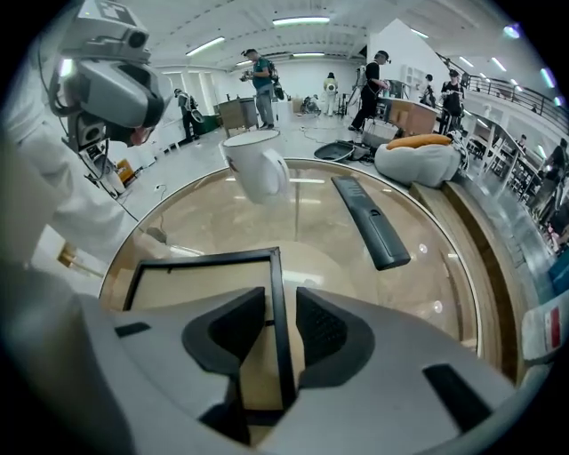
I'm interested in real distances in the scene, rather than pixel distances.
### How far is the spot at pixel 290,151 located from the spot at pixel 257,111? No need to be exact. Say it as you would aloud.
six feet

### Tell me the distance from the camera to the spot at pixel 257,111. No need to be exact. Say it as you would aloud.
eight feet

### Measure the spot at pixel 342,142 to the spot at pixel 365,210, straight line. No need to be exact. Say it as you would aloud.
five feet

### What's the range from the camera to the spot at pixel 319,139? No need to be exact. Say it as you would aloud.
six feet

